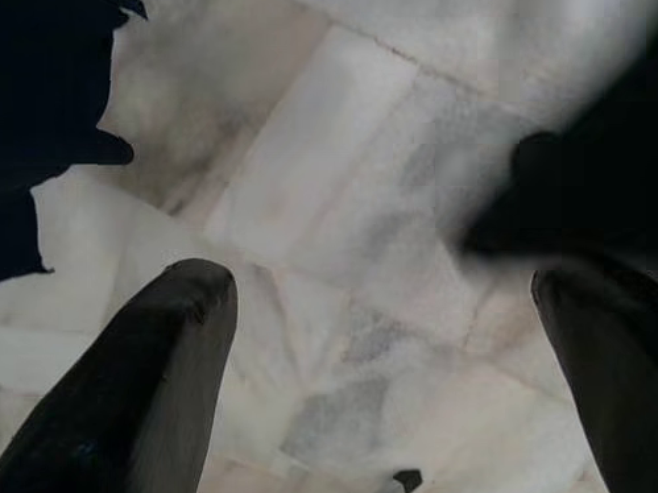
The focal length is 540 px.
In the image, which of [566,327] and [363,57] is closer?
[566,327]

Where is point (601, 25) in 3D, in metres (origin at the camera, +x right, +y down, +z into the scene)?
(0.278, -0.225, 0.529)

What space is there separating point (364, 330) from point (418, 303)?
78 mm

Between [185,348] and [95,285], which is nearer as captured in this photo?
[185,348]

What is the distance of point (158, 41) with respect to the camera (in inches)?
26.21

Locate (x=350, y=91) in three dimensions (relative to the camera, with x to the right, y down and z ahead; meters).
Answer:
(0.025, -0.178, 0.615)

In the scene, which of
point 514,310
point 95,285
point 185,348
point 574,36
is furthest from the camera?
point 95,285

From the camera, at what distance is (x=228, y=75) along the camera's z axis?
65.0 centimetres

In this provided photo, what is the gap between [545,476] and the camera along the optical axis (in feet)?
2.16

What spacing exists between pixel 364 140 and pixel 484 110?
139 mm

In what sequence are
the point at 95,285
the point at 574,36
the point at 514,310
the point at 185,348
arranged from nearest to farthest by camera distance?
the point at 185,348 < the point at 574,36 < the point at 514,310 < the point at 95,285

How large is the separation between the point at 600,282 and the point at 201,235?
0.66m

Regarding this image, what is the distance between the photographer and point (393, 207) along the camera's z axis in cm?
63.2

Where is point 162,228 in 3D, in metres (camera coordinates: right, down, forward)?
(-0.220, -0.024, 0.723)

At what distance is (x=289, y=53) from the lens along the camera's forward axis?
0.62m

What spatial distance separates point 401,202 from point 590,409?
55.2 centimetres

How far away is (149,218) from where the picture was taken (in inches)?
28.59

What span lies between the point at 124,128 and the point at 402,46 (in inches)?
14.59

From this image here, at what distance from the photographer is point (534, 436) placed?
0.65 meters

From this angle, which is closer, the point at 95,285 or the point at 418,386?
the point at 418,386

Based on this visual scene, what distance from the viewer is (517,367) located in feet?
2.08

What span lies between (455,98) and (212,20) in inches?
11.85

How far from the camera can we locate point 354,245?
65.6 cm
